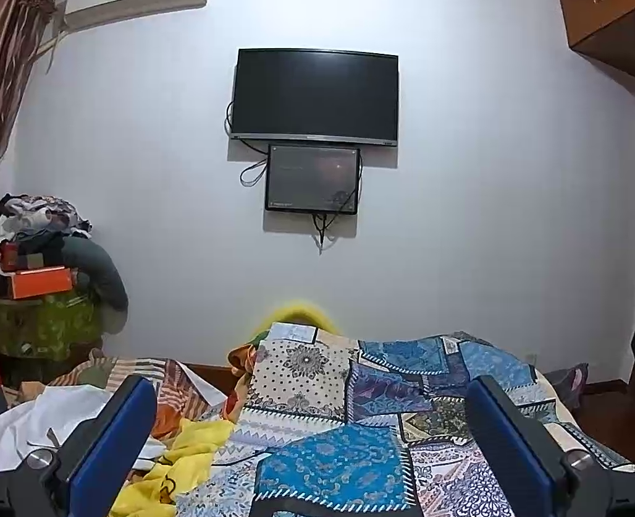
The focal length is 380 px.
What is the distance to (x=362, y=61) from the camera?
155.2 cm

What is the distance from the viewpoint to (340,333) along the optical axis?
1.762 metres

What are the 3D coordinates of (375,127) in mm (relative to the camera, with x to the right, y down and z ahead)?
(254, -576, 1586)

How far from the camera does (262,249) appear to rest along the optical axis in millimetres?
1717

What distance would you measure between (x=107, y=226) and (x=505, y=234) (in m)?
1.979

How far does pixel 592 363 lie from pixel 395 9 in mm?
2276

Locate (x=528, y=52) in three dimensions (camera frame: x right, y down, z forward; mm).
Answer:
(1142, -1125, 1604)

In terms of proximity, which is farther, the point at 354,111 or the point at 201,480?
the point at 354,111

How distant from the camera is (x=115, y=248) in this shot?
170.6 cm

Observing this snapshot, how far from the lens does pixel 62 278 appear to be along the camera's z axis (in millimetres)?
1319

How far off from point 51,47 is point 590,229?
3.271m

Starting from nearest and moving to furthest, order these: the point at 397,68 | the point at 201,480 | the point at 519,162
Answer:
the point at 201,480, the point at 397,68, the point at 519,162

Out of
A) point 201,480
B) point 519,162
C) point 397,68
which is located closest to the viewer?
point 201,480

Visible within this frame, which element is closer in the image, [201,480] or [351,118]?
[201,480]

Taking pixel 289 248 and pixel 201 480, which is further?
pixel 289 248

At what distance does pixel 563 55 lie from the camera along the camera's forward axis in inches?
63.05

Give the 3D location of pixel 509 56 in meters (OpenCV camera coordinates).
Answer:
(1.013, -1.069, 1.610)

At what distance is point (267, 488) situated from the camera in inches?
17.21

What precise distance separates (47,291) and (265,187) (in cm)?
104.5

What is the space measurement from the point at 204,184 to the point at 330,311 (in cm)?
83.2

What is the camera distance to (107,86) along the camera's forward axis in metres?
1.623

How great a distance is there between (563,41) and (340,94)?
1436 millimetres

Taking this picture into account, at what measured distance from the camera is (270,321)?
1755 millimetres
